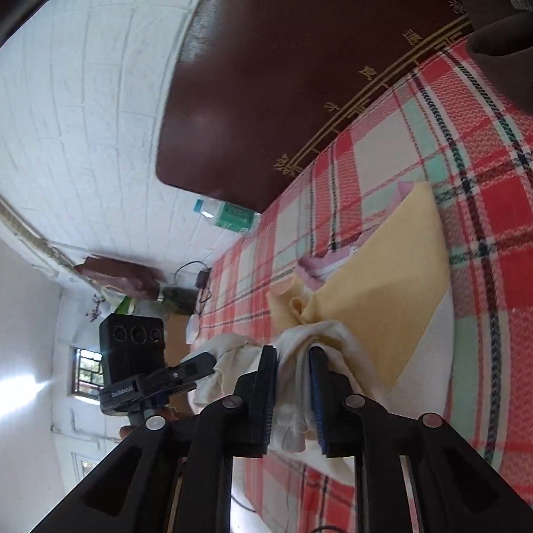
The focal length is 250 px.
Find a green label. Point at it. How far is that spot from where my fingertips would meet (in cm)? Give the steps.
Where the fingertips would meet: pixel (294, 358), depth ≈ 12.9 cm
Green label: pixel (237, 219), depth ≈ 53.7 cm
Forward = object depth − fingertip depth = 53.7 − 12.9 = 40.8 cm
Right of the fingertips ≈ -12.2 cm
Down from the fingertips ≈ -18.9 cm
Total distance = √(forward² + right² + down²) = √(40.8² + (-12.2)² + (-18.9)²) = 46.6 cm
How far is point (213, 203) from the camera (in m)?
0.514
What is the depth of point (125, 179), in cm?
44.3
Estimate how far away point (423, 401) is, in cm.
13.4
